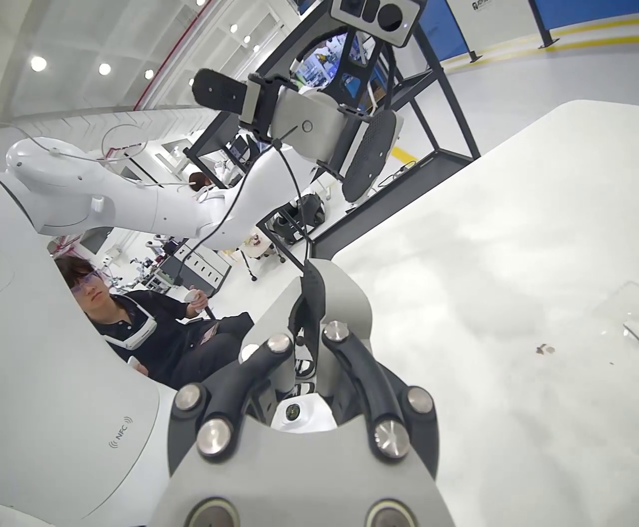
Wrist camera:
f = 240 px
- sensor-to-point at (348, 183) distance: 8.0 inches
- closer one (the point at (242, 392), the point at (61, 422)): The point at (242, 392)
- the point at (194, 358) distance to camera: 36.2 inches
